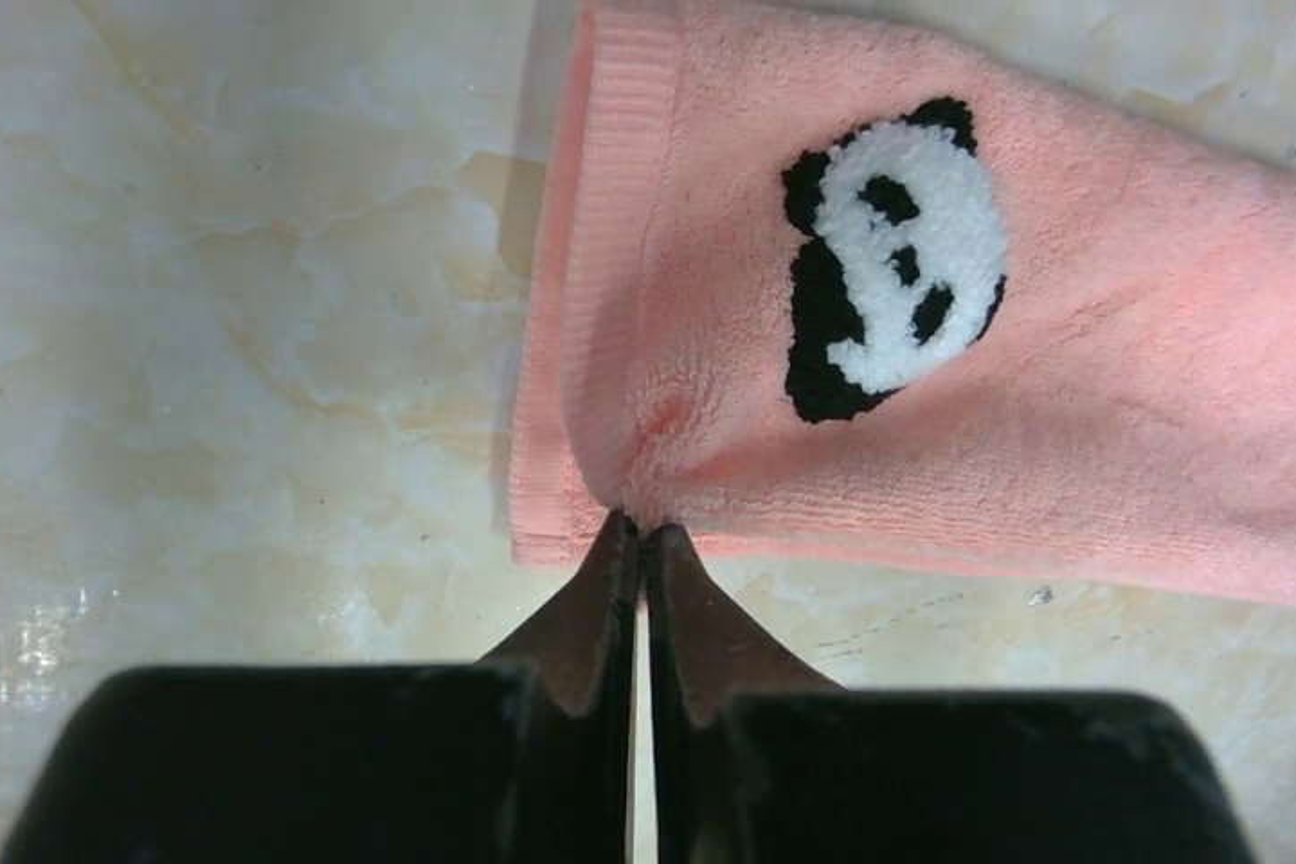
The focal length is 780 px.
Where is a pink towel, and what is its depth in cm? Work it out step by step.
Pixel: (1127, 396)
Opposite edges: (950, 570), (983, 55)
Size in pixels = sqrt((983 - 950)**2 + (570 - 55)**2) = 516 px
Real size ~ 12.8 cm
Distance = focal length * real size / size in pixels = 780 * 12.8 / 516 = 19.3 cm
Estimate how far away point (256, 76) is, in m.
0.134
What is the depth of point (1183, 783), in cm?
3.1
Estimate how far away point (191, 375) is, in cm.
15.5
